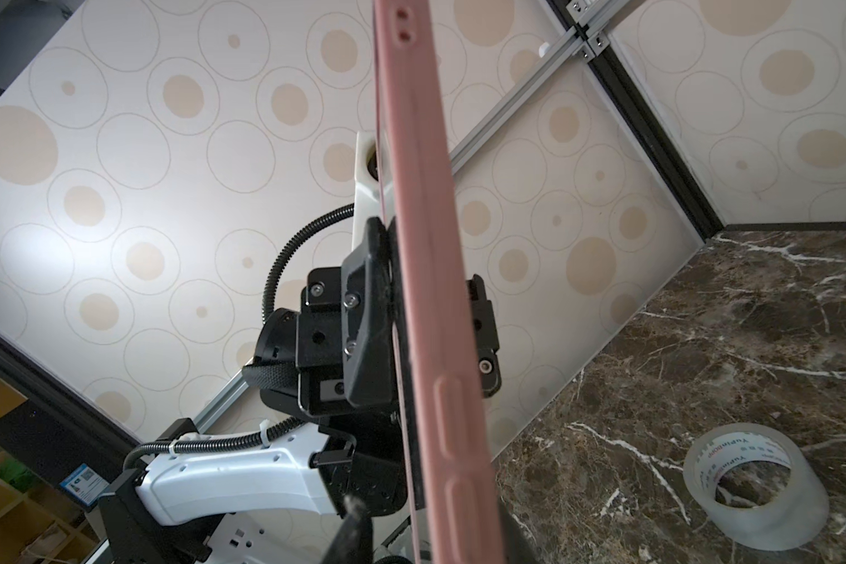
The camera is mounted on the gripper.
> Give me the fingertip distance to the tape roll at (782, 524). No need to be exact.
I estimate 0.40m.
